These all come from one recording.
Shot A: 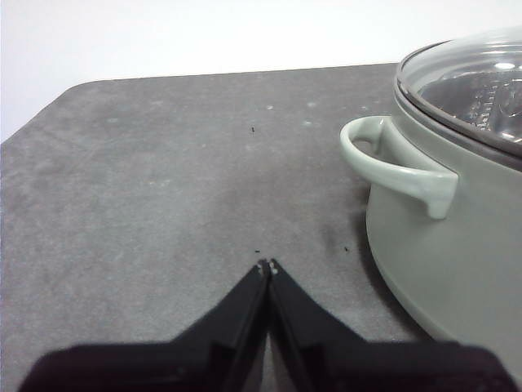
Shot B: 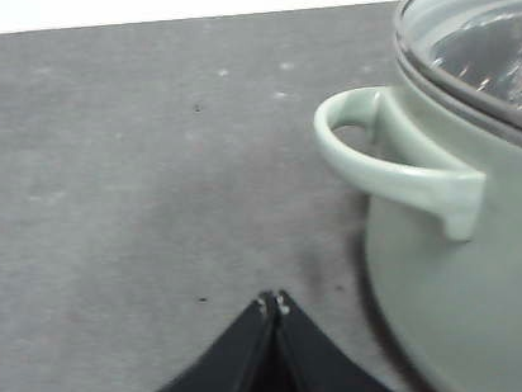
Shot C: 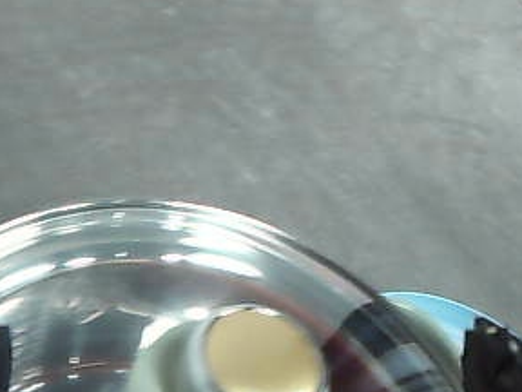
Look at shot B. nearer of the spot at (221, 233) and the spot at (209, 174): The spot at (221, 233)
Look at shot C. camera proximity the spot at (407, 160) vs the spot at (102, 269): The spot at (102, 269)
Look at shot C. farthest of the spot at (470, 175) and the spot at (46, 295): The spot at (470, 175)
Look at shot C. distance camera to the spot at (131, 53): 69 centimetres
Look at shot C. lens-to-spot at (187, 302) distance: 37 centimetres
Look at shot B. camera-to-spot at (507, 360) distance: 19 centimetres
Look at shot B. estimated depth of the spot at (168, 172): 42 centimetres
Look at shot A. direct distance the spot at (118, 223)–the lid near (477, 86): 32 centimetres
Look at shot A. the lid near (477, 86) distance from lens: 28 centimetres
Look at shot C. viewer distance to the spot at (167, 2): 78 centimetres
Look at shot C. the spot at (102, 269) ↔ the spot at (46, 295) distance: 3 centimetres
